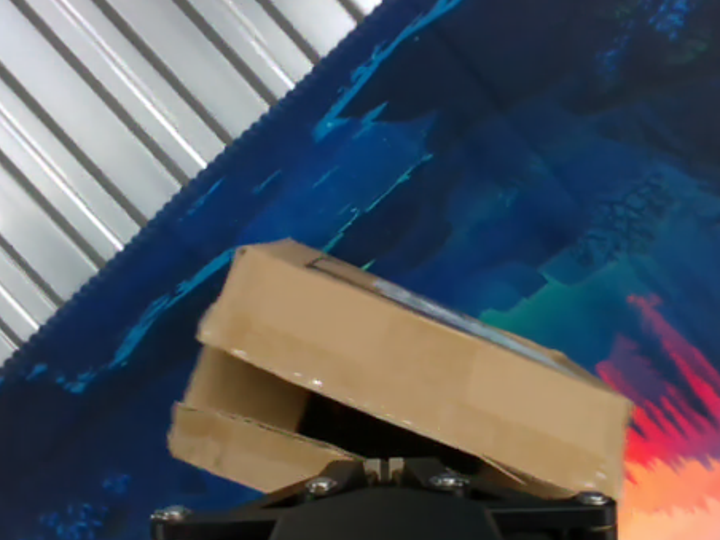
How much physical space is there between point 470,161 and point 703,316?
186mm

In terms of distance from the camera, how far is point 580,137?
0.469 meters

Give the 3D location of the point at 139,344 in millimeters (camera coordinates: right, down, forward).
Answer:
(-147, 50, 487)

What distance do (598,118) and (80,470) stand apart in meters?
0.416

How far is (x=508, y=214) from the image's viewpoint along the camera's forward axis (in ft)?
1.553

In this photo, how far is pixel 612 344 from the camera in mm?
475

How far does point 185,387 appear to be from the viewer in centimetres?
48.7

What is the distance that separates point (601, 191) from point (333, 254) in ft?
0.594

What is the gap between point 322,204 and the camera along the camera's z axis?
47.8 cm

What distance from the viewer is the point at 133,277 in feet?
1.591

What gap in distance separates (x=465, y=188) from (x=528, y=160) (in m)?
0.045

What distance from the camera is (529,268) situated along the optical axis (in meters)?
0.474

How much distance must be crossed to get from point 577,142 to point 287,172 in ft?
0.628

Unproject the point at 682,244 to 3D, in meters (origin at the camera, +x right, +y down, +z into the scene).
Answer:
(0.213, -0.017, 0.469)

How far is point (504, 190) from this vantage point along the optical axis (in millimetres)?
473

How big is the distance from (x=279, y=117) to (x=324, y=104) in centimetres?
3.0

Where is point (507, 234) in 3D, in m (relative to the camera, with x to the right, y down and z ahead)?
(0.098, -0.023, 0.474)

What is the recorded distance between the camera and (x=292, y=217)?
47.9 centimetres
